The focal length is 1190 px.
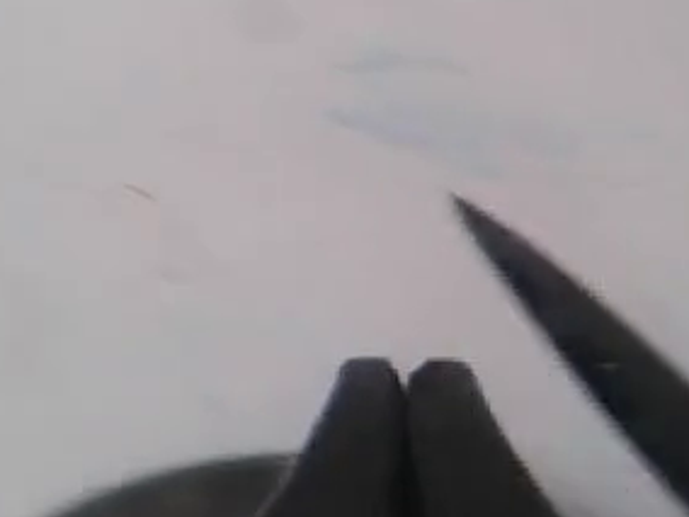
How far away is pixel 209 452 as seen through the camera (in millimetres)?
412

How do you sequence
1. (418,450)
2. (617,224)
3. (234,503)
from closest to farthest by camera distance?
1. (418,450)
2. (234,503)
3. (617,224)

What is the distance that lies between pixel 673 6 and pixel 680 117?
90 mm

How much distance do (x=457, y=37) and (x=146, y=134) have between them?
0.162m

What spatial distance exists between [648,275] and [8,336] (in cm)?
24.7

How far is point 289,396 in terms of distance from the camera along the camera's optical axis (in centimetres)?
42.7

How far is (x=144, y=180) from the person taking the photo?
0.498m

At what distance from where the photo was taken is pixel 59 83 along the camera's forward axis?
1.743 feet

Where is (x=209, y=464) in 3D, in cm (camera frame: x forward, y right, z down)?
(40.4, -4.4, 6.7)

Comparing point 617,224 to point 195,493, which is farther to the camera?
point 617,224

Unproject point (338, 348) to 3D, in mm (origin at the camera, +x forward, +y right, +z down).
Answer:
(443, -2, 32)

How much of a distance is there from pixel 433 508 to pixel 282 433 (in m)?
0.331

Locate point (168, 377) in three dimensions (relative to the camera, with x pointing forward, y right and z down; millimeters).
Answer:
(434, -62, 42)

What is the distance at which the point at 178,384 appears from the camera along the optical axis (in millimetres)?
431

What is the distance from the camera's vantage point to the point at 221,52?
0.554m

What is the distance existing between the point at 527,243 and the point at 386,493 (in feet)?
1.310

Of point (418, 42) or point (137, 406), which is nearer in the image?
point (137, 406)

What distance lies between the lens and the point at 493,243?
48.3cm

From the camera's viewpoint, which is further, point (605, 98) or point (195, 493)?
point (605, 98)

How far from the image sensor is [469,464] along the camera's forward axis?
0.311 ft

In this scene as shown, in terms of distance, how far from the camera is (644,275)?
1.567 ft

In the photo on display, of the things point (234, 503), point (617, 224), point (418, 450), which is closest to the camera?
point (418, 450)
